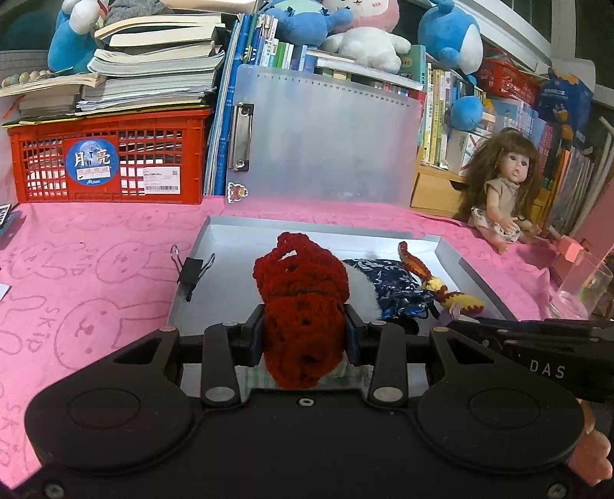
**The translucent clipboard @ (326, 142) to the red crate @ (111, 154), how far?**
340 millimetres

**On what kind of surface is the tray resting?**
A table with a pink patterned covering

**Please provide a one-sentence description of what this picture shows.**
A black gripper holds a dark red, knitted-looking item above a shallow pale tray containing several other items, with books, plush toys, a doll and a plastic crate behind it.

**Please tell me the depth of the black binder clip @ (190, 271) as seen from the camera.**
215 millimetres

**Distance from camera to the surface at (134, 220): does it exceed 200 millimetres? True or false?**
true

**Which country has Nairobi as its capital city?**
Nairobi is the capital city of Kenya.

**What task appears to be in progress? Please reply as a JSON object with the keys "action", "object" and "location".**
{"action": "picking up or placing", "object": "dark red knitted-looking item", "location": "shallow pale tray"}

